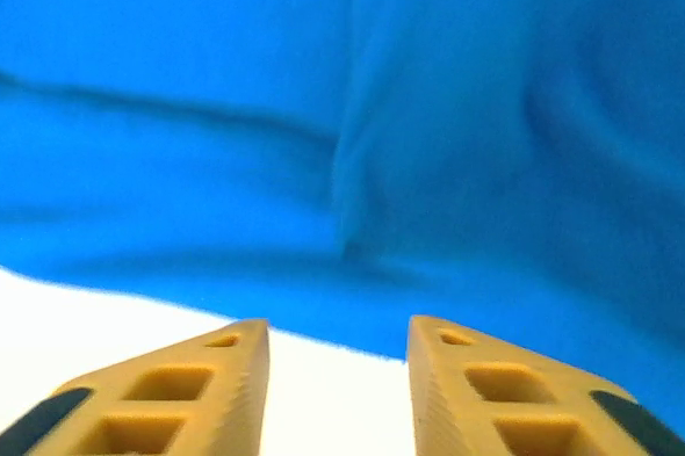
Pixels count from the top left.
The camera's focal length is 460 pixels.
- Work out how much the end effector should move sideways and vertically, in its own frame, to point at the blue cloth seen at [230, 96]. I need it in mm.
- It's 38 millimetres left and 26 millimetres up.
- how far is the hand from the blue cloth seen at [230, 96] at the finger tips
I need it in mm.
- Estimated at 94 millimetres.
